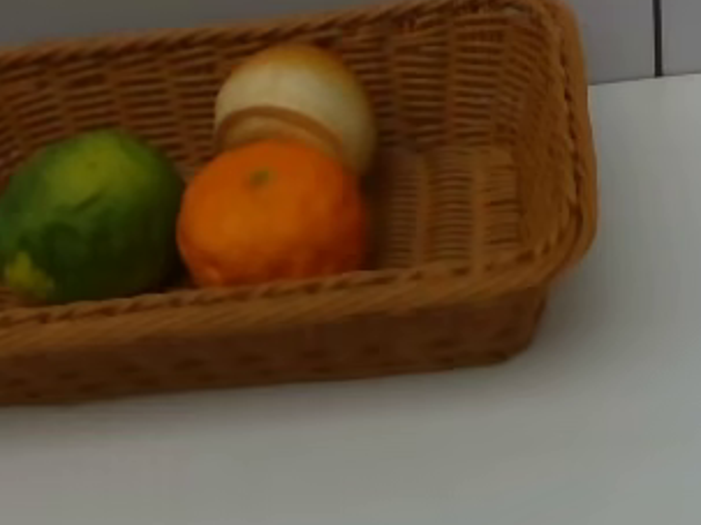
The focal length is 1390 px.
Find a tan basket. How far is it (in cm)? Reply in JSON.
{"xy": [482, 193], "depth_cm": 62.0}
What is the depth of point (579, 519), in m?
0.490
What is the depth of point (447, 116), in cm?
64.3
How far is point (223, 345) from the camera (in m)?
0.519
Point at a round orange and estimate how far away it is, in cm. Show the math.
Position in the image: (271, 209)
Opposite edges: (180, 222), (361, 199)
Apparent span = √((361 − 180)² + (222 − 199)²) = 182 px
Physical span ≈ 7.1 cm
Distance = focal length × physical span ÷ apparent span = 1390 × 7.1 ÷ 182 = 54.2 cm
